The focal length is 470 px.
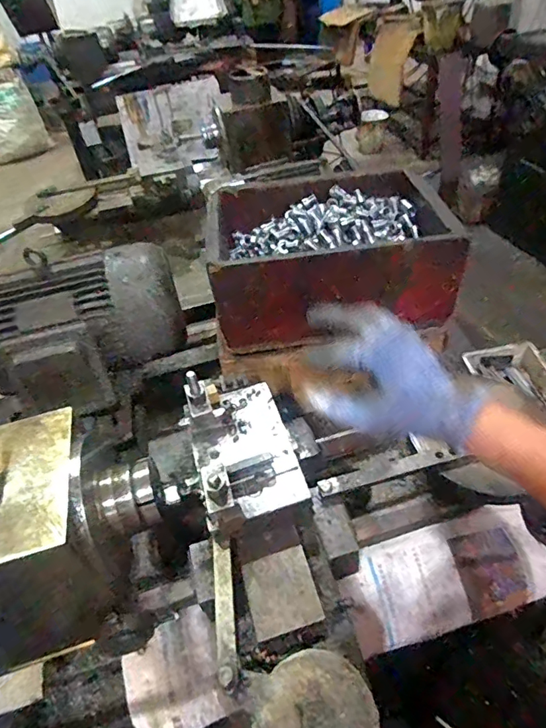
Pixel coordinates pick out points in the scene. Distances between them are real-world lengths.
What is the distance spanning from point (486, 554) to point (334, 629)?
265 millimetres

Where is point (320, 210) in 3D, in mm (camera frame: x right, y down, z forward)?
(78, -252, 763)

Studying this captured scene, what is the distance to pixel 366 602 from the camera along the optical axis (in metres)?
0.591

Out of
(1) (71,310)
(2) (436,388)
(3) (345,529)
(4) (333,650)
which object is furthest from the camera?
(1) (71,310)

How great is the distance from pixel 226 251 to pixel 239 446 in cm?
35.4

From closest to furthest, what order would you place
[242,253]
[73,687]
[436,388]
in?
1. [436,388]
2. [73,687]
3. [242,253]

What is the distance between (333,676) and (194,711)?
250mm

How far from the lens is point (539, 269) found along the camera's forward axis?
2284 mm

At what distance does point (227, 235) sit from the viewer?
2.640 ft

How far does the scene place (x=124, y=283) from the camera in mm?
707

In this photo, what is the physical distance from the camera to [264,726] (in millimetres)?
400

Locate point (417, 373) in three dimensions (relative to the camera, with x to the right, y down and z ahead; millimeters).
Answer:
(111, 7, 363)

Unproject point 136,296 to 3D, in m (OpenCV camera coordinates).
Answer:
(-0.208, -0.104, 0.713)

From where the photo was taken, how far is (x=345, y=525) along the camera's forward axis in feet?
1.764

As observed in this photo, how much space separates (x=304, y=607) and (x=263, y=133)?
45.95 inches

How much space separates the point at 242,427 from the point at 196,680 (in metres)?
0.298

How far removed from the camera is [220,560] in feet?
1.603

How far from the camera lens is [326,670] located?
1.378 ft

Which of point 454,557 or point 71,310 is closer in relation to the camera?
point 454,557

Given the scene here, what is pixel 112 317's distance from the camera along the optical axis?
69.4 cm

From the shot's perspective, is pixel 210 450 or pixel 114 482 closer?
pixel 114 482

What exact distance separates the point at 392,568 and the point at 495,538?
14.3 centimetres

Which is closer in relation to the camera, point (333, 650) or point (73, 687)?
point (333, 650)
